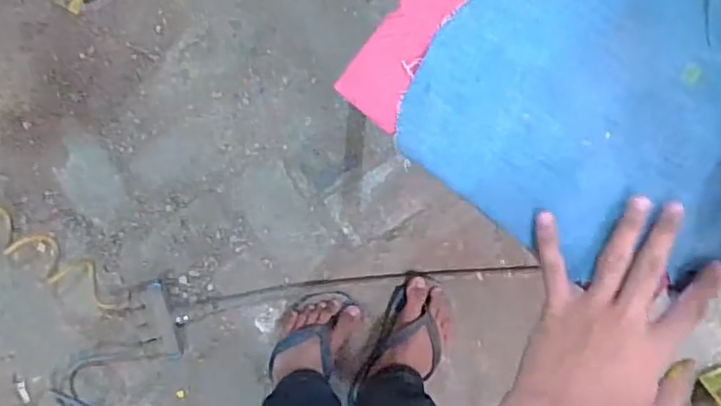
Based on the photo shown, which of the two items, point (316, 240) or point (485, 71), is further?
point (316, 240)

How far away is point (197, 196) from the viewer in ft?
3.04

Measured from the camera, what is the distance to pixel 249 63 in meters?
0.90

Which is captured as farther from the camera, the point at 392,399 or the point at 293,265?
the point at 293,265

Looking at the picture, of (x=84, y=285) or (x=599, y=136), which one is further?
(x=84, y=285)

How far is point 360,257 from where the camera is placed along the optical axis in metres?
0.94

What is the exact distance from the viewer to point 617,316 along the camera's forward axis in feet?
1.33

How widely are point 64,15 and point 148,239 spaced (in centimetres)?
37.8

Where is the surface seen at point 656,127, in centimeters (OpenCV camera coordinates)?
(20.2, -5.2, 42.3)

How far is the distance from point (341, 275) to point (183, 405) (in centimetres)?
33.7

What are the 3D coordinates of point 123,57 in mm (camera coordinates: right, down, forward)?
(-376, -230, 912)

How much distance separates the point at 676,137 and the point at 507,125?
0.373 ft

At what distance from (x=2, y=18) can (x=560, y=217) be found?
35.07 inches

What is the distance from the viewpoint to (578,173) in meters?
0.43

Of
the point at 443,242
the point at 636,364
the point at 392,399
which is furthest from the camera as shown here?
the point at 443,242

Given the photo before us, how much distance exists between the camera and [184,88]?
91.4 cm

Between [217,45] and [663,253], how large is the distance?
697 mm

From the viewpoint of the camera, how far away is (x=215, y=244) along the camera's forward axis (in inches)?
36.80

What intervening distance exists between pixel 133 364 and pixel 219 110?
17.23 inches

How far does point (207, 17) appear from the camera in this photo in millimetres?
891

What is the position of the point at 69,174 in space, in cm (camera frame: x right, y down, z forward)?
(-47.2, -4.6, 93.6)

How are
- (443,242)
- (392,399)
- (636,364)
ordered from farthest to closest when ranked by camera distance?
1. (443,242)
2. (392,399)
3. (636,364)

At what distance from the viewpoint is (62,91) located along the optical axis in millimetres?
921
